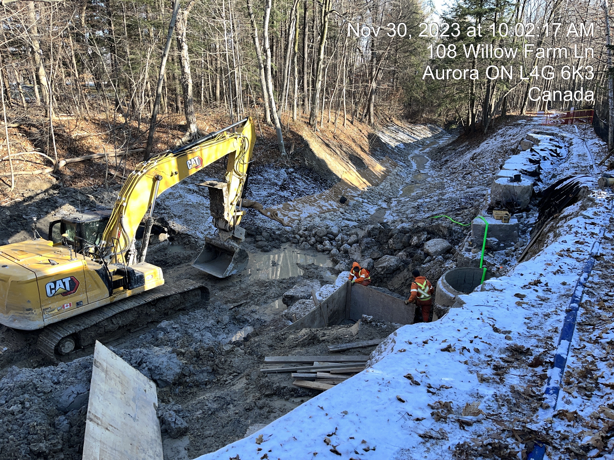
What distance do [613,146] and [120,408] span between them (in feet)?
57.2

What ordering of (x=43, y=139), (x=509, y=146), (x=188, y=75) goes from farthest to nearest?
1. (x=509, y=146)
2. (x=188, y=75)
3. (x=43, y=139)

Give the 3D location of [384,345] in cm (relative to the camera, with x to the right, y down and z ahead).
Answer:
(109, 163, 566)

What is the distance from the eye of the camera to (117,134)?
61.1 ft

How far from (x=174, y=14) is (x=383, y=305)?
1260cm

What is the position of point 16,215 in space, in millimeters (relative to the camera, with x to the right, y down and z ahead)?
(-9040, -438, 12469)

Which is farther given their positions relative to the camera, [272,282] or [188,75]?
[188,75]

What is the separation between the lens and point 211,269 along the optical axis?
11.5m

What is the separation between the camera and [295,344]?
24.4 ft

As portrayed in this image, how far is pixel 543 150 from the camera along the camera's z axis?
16484 millimetres

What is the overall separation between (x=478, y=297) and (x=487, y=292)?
0.93 feet

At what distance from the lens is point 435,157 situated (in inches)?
1314

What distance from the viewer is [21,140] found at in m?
15.4

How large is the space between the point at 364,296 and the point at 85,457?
258 inches

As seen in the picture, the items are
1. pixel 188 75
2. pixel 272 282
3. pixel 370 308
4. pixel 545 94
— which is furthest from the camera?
pixel 545 94

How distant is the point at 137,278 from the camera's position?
8.74 metres

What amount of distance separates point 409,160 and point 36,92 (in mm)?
25175

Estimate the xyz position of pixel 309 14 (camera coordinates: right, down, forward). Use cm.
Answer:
(18, -1617, 3000)

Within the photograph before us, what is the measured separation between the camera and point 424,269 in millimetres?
11016

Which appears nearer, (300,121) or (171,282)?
(171,282)

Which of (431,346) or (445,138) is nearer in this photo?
(431,346)

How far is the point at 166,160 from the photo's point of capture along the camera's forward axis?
359 inches

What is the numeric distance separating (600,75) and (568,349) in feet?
115
